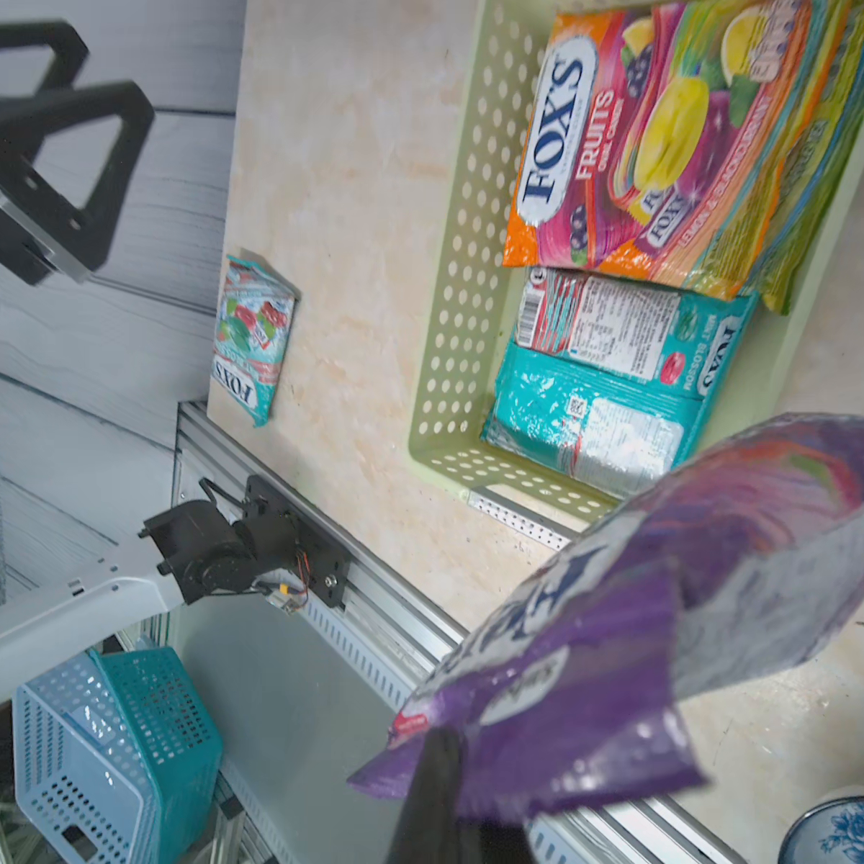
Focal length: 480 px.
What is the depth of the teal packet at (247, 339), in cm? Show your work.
Real size ≈ 15.5 cm
Edge pixels: (233, 397), (265, 268)
Size in pixels = √((265 - 233)² + (397 - 268)²) = 133 px
Distance from the camera = focal length × real size / size in pixels = 480 × 15.5 / 133 = 55.9 cm
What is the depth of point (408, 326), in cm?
45.8
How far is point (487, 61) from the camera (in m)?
0.292
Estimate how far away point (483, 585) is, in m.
0.431
